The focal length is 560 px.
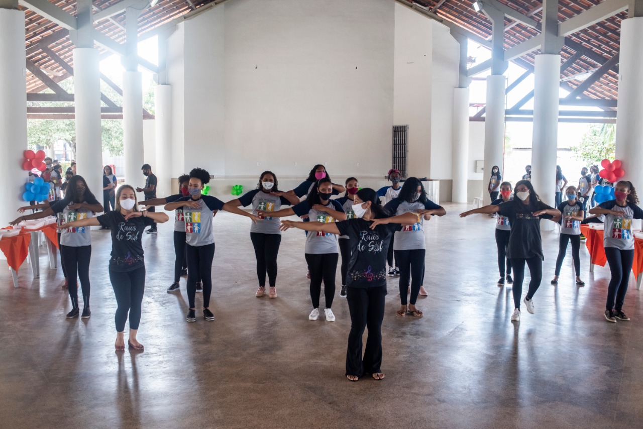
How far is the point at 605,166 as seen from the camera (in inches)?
432

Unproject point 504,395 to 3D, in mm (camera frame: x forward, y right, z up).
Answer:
(4203, 1368, -1353)

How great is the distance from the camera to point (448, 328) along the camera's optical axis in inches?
233

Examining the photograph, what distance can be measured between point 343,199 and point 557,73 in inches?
353

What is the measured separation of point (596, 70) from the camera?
56.3 ft

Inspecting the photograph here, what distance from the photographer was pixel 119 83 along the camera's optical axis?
3903 cm

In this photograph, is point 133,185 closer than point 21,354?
No

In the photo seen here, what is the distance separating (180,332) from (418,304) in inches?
114

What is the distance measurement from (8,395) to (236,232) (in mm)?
9411

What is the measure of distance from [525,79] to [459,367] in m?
17.8

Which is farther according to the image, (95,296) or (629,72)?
(629,72)

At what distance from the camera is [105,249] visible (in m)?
10.7

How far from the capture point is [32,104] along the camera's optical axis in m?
26.6

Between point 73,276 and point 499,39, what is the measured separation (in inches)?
587

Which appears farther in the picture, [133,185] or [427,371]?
[133,185]

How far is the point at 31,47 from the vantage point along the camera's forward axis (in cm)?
1656

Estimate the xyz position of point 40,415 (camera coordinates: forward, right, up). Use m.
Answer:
(3.83, -1.92, -1.37)

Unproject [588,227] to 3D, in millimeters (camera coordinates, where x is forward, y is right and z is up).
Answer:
(8922, 4245, -204)

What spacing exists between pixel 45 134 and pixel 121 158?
491 centimetres

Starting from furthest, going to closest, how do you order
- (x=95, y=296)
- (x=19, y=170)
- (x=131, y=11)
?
(x=131, y=11)
(x=19, y=170)
(x=95, y=296)

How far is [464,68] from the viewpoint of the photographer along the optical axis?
69.3 feet

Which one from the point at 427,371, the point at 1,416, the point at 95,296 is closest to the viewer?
the point at 1,416

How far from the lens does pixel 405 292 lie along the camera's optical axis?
6.34 m
